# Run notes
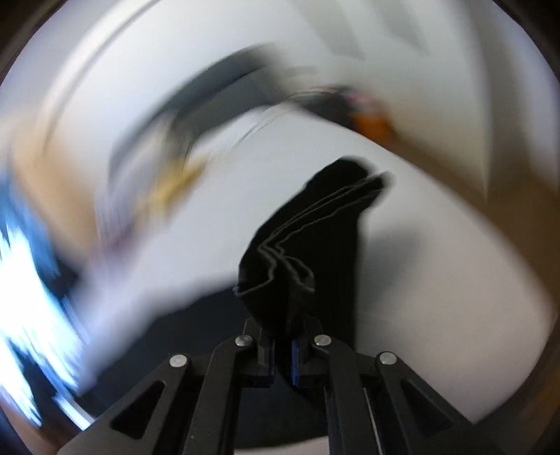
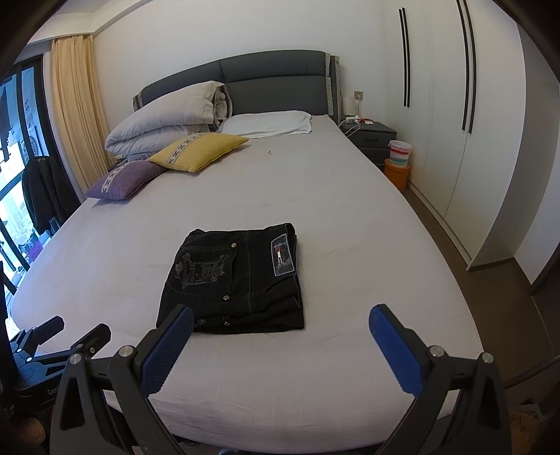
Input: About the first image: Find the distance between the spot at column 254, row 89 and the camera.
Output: 161.2 cm.
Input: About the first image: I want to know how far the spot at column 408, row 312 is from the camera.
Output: 18.5 cm.
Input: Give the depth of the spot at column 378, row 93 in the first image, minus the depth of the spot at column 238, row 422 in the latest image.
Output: 106.9 cm.
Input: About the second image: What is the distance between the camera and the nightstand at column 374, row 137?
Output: 166.2 cm.
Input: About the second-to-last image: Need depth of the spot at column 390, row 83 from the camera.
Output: 107.0 cm.
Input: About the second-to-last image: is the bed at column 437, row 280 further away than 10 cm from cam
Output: Yes.
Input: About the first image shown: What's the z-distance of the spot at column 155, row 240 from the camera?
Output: 76.8 cm.
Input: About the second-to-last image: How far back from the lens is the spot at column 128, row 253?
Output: 92.6 cm.
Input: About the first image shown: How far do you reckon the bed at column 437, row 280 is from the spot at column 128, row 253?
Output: 121.9 cm.
